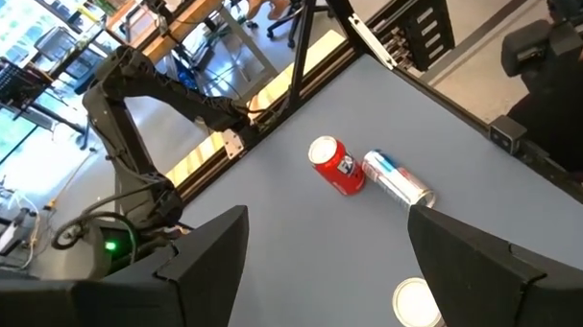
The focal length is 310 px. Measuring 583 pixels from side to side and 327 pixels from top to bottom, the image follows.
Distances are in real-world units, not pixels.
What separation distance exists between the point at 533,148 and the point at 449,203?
0.138 meters

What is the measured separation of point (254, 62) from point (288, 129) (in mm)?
2205

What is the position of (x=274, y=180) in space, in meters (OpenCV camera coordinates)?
(-0.041, 0.041, 0.744)

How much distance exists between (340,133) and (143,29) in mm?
2008

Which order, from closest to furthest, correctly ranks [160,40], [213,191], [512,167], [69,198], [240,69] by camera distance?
[512,167]
[213,191]
[160,40]
[240,69]
[69,198]

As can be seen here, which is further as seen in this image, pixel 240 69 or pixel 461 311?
pixel 240 69

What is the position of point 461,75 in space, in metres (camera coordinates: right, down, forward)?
(0.911, -0.473, 1.631)

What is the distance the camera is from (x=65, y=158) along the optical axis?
15.261 ft

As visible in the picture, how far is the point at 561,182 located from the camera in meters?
0.412

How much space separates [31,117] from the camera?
4381 mm

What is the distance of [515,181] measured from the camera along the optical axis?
0.449m

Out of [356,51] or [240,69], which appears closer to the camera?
[356,51]

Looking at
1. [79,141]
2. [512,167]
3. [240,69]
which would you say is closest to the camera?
[512,167]

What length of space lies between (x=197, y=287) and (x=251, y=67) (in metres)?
2.898

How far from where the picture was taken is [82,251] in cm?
38.2

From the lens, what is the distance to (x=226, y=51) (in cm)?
329.8

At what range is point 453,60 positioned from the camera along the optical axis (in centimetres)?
170.8

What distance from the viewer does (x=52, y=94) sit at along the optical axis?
4.248 m

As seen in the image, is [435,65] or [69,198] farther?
[69,198]

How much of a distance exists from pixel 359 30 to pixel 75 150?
17.057 ft

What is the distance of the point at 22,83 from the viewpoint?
152.22 inches

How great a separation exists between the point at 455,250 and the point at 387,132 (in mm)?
575

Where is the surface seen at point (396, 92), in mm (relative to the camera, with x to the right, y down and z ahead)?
(226, -153, 664)
